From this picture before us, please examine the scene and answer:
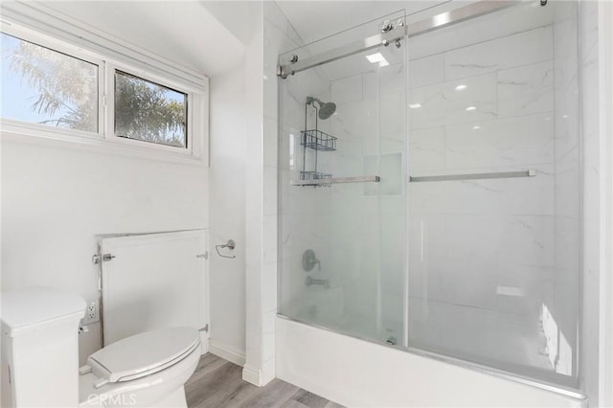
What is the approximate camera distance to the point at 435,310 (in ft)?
5.95

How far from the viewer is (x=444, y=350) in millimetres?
1476

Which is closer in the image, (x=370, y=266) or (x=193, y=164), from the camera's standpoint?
(x=370, y=266)

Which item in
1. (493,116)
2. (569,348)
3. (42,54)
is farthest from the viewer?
(493,116)

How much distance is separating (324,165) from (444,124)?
35.4 inches

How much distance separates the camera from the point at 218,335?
2.19 meters

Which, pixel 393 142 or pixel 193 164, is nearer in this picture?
pixel 393 142

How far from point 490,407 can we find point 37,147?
2453mm

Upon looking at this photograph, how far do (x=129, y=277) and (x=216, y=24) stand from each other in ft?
5.25

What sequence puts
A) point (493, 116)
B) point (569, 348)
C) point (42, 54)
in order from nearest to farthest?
point (569, 348) < point (42, 54) < point (493, 116)

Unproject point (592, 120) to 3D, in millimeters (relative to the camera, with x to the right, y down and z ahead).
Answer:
(1106, -324, 1082)

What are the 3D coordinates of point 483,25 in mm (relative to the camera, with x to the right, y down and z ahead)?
(992, -1003, 1570)

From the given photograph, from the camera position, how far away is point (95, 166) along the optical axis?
5.19 ft

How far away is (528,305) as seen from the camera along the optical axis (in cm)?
162

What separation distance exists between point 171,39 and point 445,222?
2.20 m

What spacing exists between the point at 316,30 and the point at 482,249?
2005 millimetres

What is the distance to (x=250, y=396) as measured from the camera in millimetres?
1688

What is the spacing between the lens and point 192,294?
6.91 feet

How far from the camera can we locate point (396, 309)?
1663 mm

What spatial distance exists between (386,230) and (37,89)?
2043 millimetres

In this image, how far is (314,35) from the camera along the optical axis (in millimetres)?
2219

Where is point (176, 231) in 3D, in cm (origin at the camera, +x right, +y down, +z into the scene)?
(-93, 20, 200)
